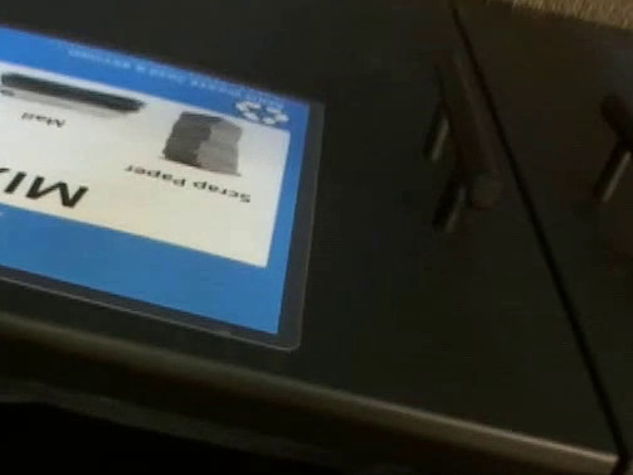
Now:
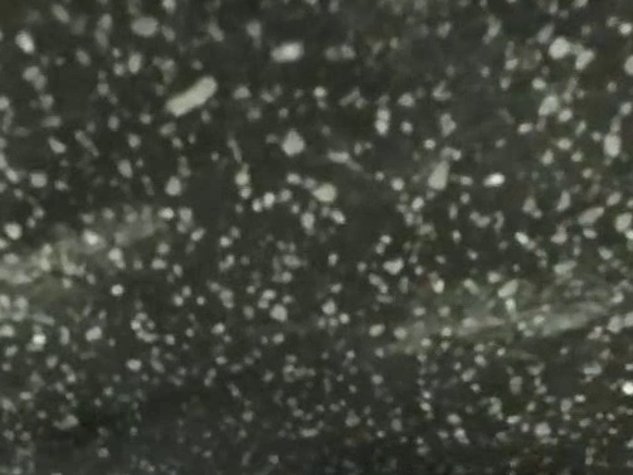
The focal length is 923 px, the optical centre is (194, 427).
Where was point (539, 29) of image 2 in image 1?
out of view
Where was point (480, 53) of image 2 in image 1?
out of view
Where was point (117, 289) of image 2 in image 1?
out of view
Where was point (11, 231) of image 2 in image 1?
out of view
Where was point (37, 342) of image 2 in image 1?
out of view
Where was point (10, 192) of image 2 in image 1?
out of view
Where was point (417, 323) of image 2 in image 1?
out of view
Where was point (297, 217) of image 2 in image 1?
out of view
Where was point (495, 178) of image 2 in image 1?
out of view
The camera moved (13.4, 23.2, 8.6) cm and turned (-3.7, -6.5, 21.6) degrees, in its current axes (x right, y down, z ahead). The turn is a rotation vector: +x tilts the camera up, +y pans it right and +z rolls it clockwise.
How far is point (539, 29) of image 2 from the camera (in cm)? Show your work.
Same point in image 1: out of view, so can't triangulate
Estimated depth ≈ 11.2 cm
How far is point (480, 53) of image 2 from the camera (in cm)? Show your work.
Same point in image 1: out of view, so can't triangulate
Estimated depth ≈ 11.4 cm
